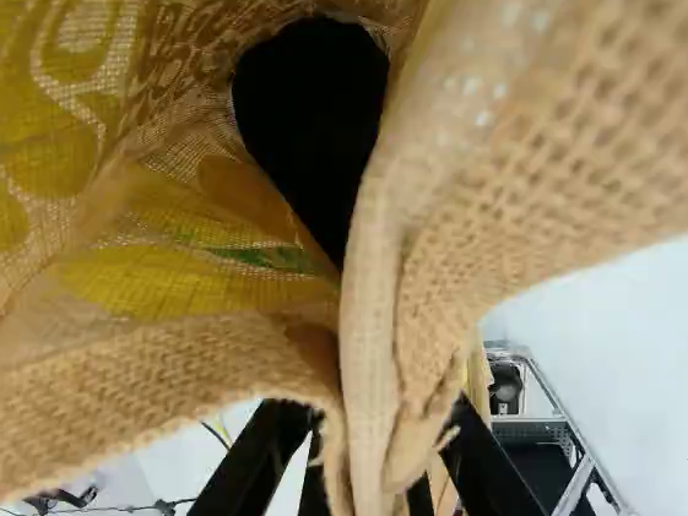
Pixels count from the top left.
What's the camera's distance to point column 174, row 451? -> 1341 mm from the camera.
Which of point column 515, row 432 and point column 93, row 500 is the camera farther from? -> I think point column 93, row 500.
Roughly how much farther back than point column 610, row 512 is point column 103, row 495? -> Point column 103, row 495 is farther by 1091 mm.
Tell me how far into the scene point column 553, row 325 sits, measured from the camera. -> It's 852 mm away.
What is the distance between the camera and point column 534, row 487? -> Roughly 507 mm.
